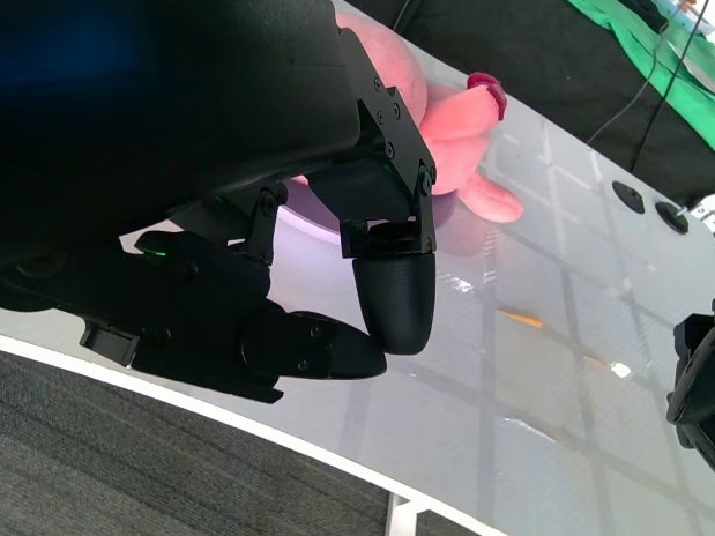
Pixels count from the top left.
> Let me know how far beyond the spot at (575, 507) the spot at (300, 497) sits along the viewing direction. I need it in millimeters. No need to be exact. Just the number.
624
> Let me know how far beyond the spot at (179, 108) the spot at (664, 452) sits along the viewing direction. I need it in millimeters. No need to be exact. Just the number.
282
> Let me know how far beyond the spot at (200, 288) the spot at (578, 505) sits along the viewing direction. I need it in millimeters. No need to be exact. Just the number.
183
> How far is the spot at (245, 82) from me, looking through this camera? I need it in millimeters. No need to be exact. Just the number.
71
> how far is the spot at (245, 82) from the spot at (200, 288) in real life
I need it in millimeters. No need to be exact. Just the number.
42
